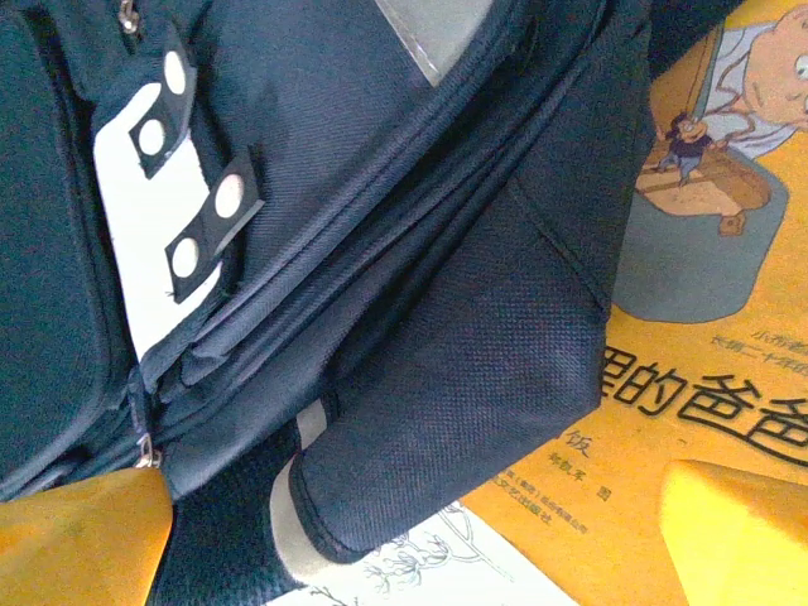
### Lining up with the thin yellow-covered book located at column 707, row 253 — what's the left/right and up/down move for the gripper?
right by 86 millimetres / up by 25 millimetres

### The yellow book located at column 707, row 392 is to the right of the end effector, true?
yes

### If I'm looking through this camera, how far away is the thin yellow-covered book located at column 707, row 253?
141 millimetres

